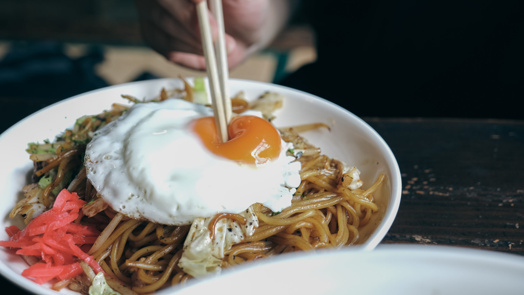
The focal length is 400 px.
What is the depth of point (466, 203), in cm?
24.0
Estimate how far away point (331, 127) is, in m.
0.263
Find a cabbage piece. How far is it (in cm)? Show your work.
Position in the image: (215, 250)
Edge pixels: (180, 268), (259, 208)
Span in the image = √((259 − 180)² + (268 − 208)²) = 99 px
Physical span ≈ 4.4 cm
Distance from the camera = focal length × physical span ÷ span in the image = 400 × 4.4 ÷ 99 = 17.8 cm
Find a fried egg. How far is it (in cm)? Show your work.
Position in the image: (188, 164)
Edge pixels: (86, 159), (298, 169)
Span in the image = √((298 − 86)² + (169 − 159)²) = 212 px
Physical span ≈ 10.3 cm
Distance from the camera = focal length × physical span ÷ span in the image = 400 × 10.3 ÷ 212 = 19.4 cm
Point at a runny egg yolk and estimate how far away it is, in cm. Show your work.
Position in the image: (241, 139)
Edge pixels: (193, 129), (280, 146)
Span in the image = √((280 − 193)² + (146 − 129)²) = 89 px
Physical span ≈ 4.5 cm
Distance from the camera = focal length × physical span ÷ span in the image = 400 × 4.5 ÷ 89 = 20.2 cm
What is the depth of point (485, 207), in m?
0.238
